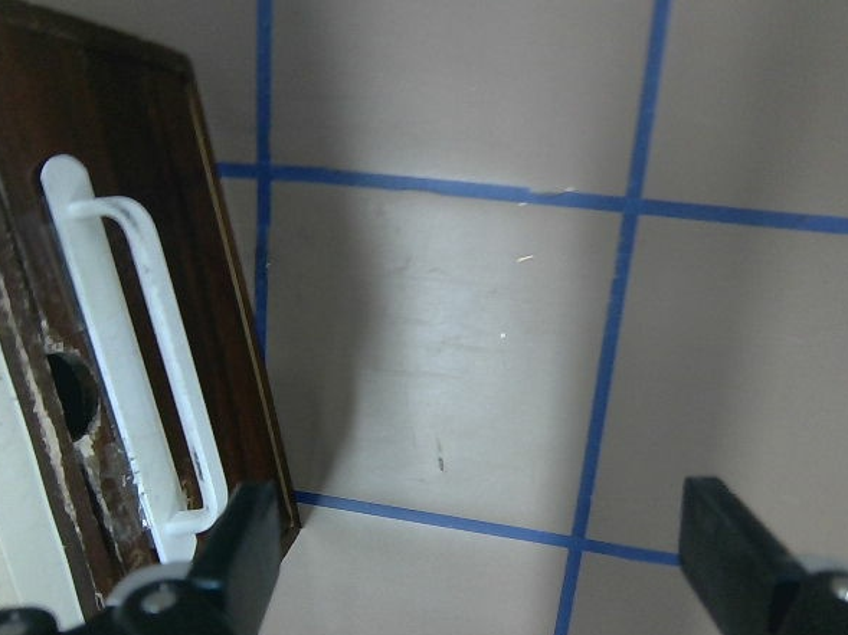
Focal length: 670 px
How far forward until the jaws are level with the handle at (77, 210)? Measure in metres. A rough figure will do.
Approx. 0.14 metres.

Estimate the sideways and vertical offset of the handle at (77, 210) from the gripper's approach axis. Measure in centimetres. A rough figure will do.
You'd move 17 centimetres left and 6 centimetres up.

